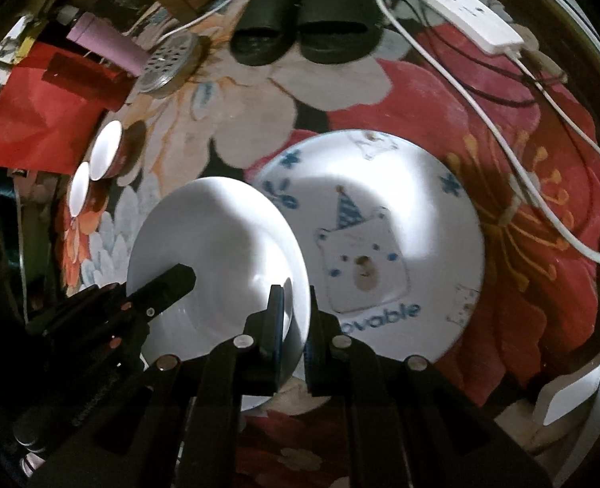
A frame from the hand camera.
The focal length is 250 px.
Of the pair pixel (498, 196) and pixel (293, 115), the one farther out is pixel (293, 115).
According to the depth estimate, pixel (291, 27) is 22 centimeters from the camera.
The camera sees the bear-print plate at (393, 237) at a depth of 18 centimeters.
